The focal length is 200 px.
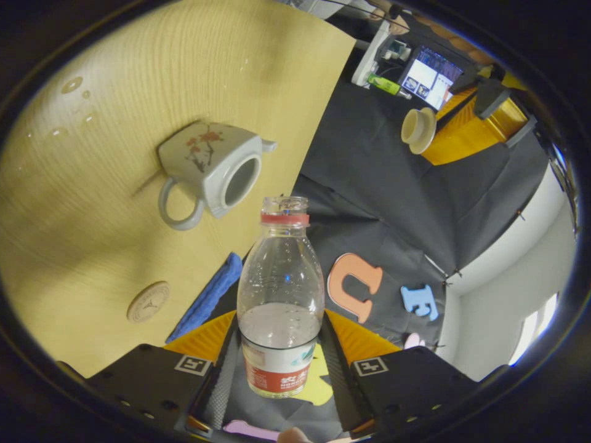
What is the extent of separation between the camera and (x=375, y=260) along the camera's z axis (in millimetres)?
919

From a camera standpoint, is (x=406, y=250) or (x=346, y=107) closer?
(x=346, y=107)

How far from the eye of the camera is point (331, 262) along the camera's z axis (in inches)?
31.33

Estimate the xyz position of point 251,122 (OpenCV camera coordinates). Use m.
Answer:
(-0.046, -0.121, 0.184)

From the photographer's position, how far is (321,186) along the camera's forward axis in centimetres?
103.7

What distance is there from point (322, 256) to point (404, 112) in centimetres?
98.2

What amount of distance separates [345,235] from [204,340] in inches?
34.48

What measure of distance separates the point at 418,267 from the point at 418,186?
621 millimetres

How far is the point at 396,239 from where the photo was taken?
1.07 meters

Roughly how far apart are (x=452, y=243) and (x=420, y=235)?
0.27m

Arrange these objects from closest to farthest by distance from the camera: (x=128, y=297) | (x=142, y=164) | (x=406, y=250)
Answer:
1. (x=142, y=164)
2. (x=128, y=297)
3. (x=406, y=250)

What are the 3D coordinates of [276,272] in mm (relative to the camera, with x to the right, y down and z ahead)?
(-10, 31, 102)

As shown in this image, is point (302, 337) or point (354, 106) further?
point (354, 106)

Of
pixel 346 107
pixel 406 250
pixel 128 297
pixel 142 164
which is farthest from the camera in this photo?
pixel 406 250

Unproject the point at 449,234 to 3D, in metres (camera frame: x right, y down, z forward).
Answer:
(0.965, 0.080, 0.949)

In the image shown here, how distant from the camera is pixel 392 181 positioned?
85.8cm

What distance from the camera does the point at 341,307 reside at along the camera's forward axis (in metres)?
0.71

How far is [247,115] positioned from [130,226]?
0.16 metres

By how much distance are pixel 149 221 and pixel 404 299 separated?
1.14m

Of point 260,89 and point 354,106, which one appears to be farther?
point 354,106

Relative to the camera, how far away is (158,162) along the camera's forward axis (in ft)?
0.33

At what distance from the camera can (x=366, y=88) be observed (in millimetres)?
760

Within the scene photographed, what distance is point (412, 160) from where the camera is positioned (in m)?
0.85
